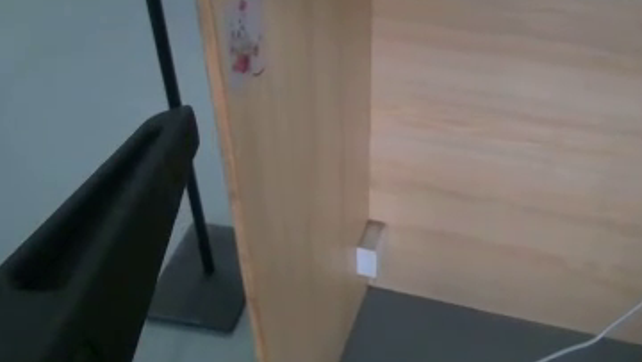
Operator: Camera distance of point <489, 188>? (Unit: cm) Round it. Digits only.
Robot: 99
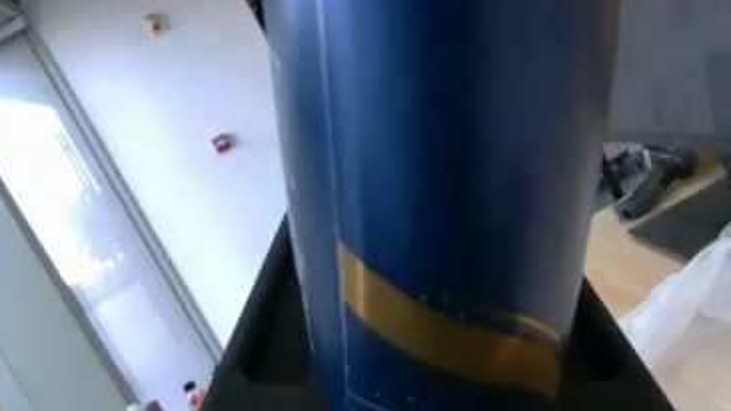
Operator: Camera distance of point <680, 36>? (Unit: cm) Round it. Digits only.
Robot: 72
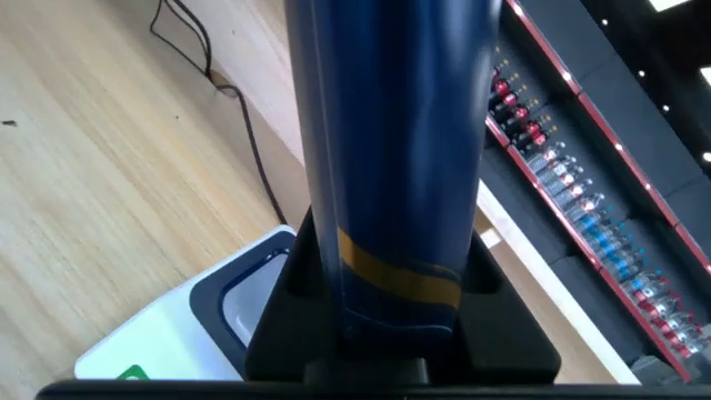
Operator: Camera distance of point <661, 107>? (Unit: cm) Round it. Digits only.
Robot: 163
